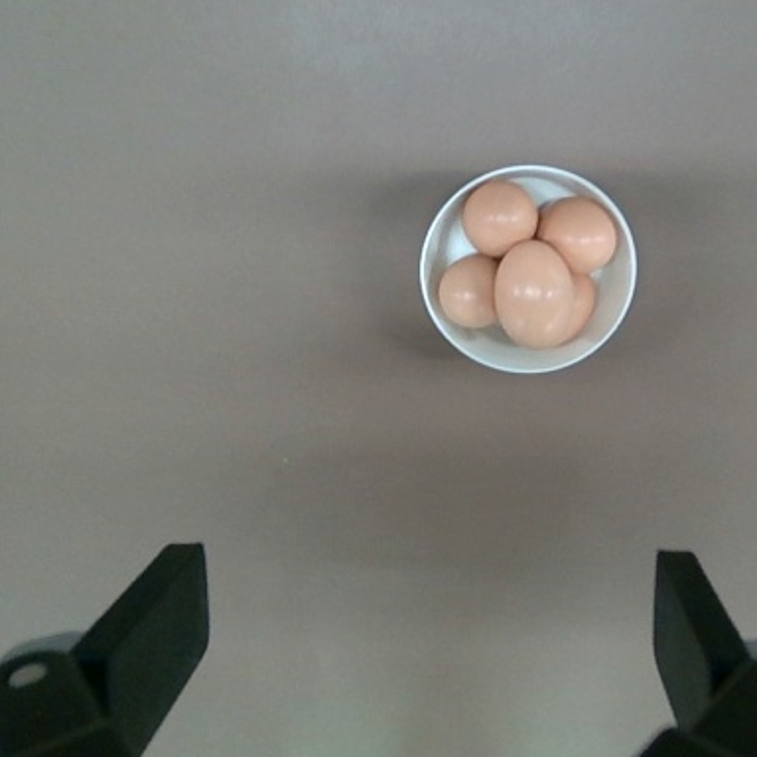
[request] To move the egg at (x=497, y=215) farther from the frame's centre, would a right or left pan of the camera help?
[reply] left
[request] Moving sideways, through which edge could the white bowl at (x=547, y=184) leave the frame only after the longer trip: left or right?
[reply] left
